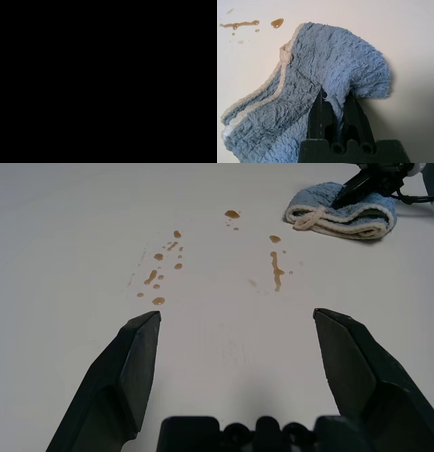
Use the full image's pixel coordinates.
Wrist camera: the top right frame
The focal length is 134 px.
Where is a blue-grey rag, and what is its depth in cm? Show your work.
Position in the image: (342, 61)
Edges: (225, 146), (368, 42)
Span in pixels = √((368 − 225)² + (146 − 42)²) = 177 px
True span ≈ 14.2 cm
Distance from the camera = focal length × true span / span in pixels = 134 × 14.2 / 177 = 10.8 cm
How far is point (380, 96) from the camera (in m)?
0.11
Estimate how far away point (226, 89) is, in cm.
16.9
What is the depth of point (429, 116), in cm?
9.7
